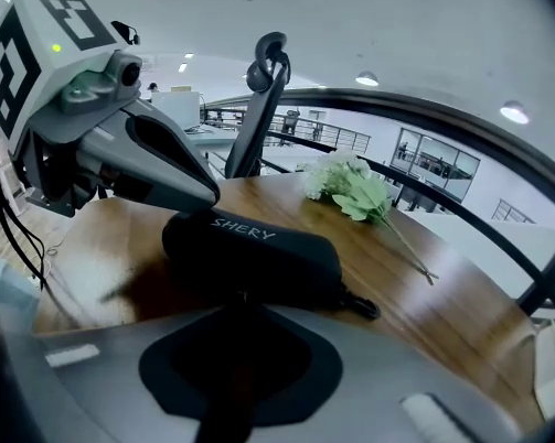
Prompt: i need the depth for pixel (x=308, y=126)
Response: Approximately 428.0 cm.

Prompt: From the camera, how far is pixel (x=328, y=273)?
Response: Looks like 11.9 cm.

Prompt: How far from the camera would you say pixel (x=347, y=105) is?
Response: 51.4 cm.

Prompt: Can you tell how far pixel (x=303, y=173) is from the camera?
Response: I'd estimate 45.3 cm.

